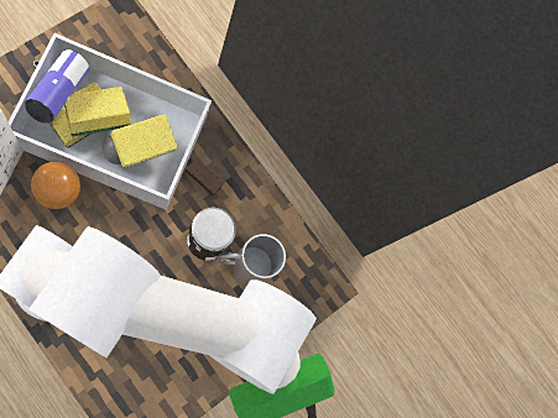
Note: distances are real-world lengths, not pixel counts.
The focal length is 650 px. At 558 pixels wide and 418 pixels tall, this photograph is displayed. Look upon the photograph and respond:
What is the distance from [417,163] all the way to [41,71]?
2.690 ft

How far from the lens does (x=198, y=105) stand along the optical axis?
3.893 ft

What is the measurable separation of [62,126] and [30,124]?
0.07m

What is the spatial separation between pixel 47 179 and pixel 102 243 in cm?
45.9

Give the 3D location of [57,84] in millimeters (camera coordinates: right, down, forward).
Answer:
(-369, -207, 1063)

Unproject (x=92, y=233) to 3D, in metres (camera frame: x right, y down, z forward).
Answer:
(-0.198, 0.026, 0.673)

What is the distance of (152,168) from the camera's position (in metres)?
1.18

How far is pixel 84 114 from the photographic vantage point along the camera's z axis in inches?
43.14

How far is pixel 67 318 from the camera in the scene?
63.3cm

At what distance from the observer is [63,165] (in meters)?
1.09

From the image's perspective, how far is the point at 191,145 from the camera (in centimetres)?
113.4

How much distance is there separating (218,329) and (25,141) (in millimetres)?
564

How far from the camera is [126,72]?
3.808 ft

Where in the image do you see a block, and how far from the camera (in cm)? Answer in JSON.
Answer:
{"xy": [204, 177], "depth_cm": 118.6}

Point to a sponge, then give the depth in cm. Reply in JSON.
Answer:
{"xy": [97, 111], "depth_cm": 110.3}

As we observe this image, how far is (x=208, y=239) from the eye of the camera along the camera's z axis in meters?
1.06

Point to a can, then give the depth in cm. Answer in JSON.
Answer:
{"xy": [210, 233], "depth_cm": 106.8}
